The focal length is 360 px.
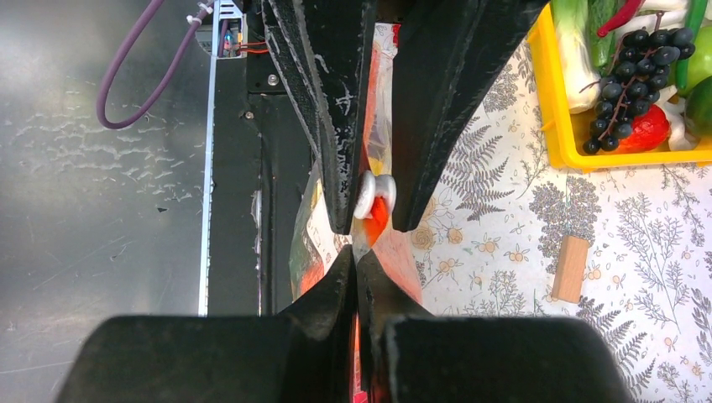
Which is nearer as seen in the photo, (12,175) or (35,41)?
(12,175)

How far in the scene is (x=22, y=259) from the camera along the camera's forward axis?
0.417 m

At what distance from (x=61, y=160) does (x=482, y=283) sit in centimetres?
53.0

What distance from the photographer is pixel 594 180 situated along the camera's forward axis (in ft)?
1.491

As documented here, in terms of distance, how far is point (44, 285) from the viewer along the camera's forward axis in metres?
0.412

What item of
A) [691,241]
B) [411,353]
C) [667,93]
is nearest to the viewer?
[411,353]

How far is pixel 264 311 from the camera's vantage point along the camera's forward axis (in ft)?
1.353

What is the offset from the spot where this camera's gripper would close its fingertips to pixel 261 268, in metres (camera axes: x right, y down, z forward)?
(-0.113, 0.054, 0.272)

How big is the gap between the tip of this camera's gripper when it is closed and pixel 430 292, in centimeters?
29.9

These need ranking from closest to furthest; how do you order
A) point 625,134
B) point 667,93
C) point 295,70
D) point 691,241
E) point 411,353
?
point 411,353 < point 295,70 < point 625,134 < point 667,93 < point 691,241

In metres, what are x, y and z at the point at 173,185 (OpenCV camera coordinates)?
(-0.225, -0.024, 0.437)

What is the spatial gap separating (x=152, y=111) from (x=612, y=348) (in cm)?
62.6

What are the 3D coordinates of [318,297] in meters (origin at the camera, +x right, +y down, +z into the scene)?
(-0.010, 0.022, 0.088)

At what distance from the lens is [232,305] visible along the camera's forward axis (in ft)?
1.352

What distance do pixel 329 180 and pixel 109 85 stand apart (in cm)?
44.5

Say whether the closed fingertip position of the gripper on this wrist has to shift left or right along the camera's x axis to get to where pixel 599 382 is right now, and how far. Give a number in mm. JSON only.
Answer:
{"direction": "right", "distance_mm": 21}

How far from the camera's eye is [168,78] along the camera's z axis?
457mm

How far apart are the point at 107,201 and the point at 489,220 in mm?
462

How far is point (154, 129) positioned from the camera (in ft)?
1.475

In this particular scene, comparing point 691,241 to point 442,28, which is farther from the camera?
point 691,241

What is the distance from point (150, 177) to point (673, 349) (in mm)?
652

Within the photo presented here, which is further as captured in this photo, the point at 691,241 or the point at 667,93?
the point at 691,241

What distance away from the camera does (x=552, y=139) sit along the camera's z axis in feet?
1.443

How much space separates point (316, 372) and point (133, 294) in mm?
449

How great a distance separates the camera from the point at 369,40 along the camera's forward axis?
8.5 cm

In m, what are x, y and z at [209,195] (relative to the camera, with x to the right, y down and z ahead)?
(-0.180, -0.012, 0.436)

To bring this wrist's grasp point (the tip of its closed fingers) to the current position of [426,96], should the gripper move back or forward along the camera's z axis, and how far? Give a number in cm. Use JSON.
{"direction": "back", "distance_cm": 4.5}
